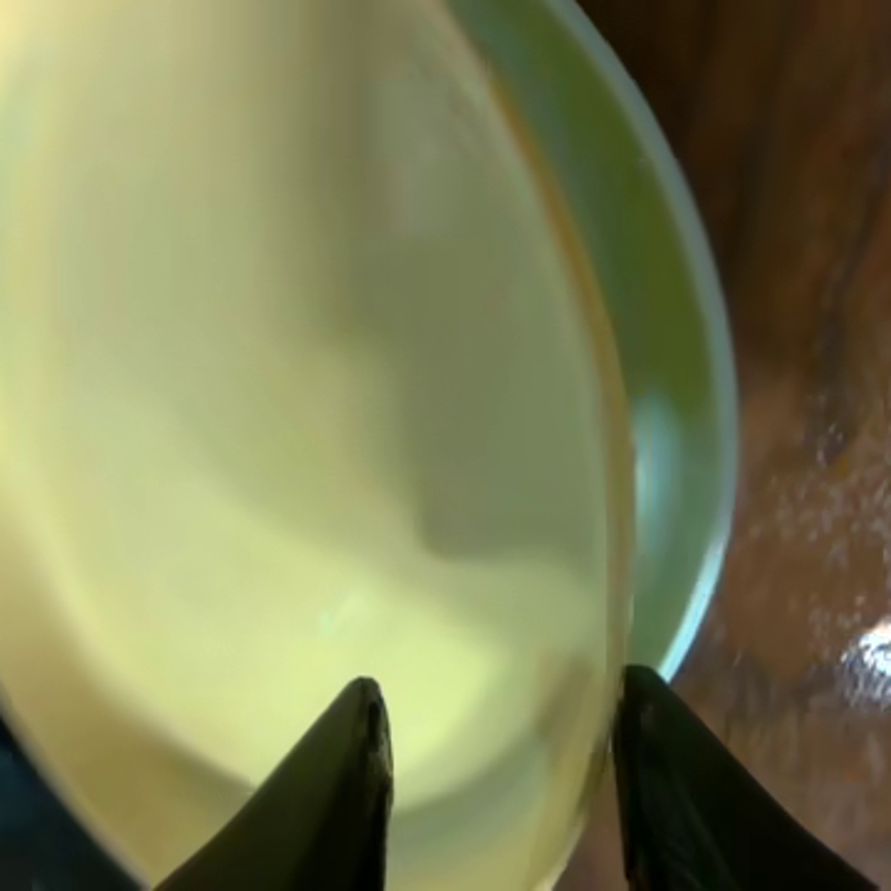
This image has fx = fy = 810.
### What 3D move, in the hand's own frame, puts the fingertips on the mint plate at (691, 424)? Tell me briefly.
The move is 3.4 cm to the right, 2.0 cm up and 4.8 cm forward.

